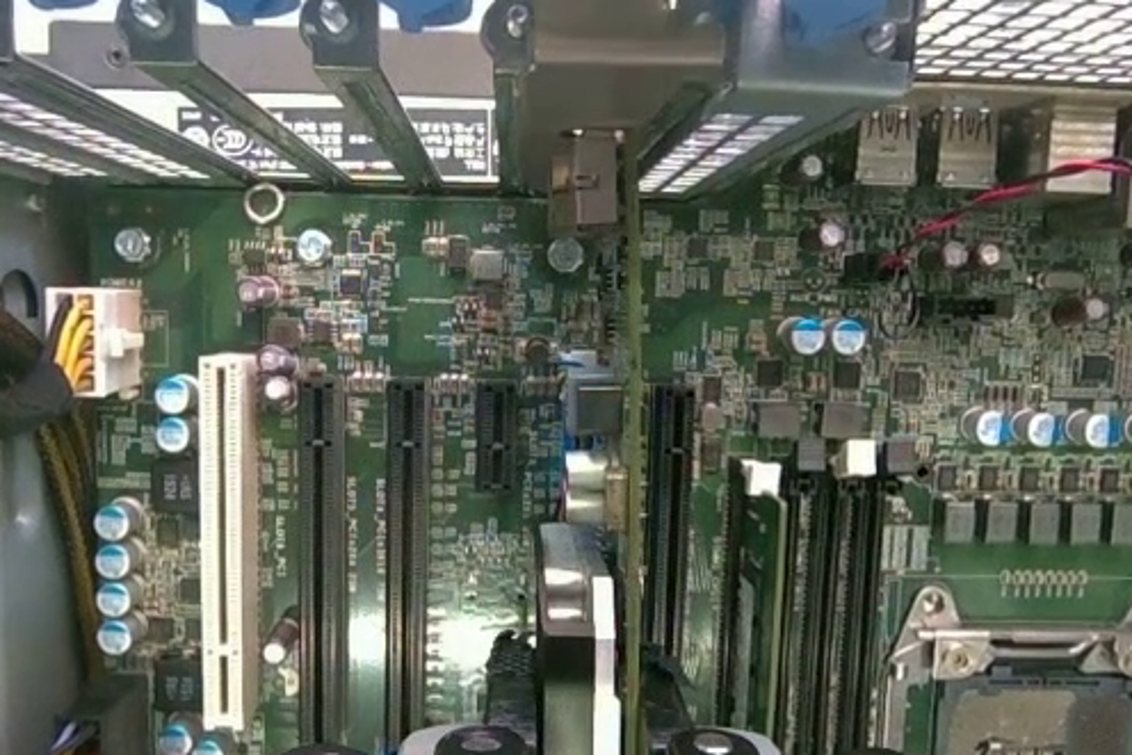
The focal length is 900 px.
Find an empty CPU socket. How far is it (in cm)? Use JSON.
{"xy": [1025, 715], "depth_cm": 22.2}
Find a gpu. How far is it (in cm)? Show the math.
Location: (576, 680)
Endpoints: (540, 722), (619, 721)
Apparent size = √((619 − 540)² + (722 − 721)²) = 79 px
Physical size ≈ 1.2 cm
Depth = focal length × physical size ÷ apparent size = 900 × 1.2 ÷ 79 = 13.7 cm
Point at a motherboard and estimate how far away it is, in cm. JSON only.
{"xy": [421, 338], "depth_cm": 21.1}
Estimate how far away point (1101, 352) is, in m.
0.22
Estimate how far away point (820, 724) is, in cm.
22.1
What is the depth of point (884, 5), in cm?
9.1
